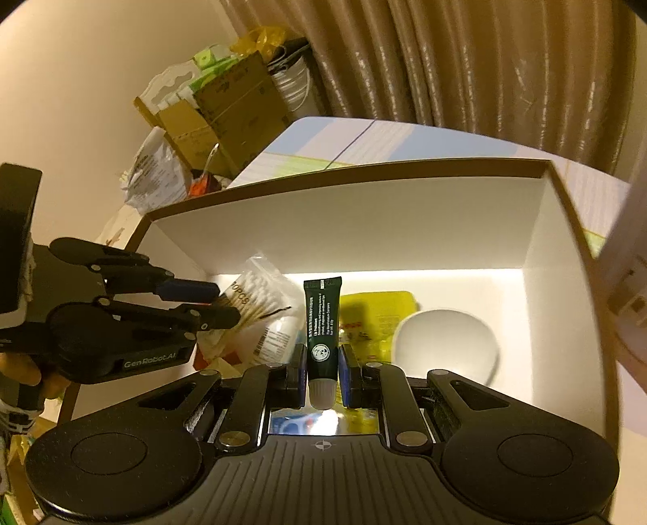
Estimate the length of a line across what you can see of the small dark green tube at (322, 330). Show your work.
Actual size ≈ 6.6 cm
Edges: (322, 278), (322, 410)
Apparent size = 410 - 278 = 132 px
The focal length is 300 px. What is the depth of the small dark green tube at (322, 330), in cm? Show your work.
Depth = focal length × actual size / apparent size = 300 × 6.6 / 132 = 15.0 cm
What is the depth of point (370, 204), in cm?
20.3
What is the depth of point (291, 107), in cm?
120.2
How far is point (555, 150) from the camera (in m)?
0.899
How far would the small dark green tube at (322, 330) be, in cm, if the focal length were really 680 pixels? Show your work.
Depth = focal length × actual size / apparent size = 680 × 6.6 / 132 = 34.0 cm
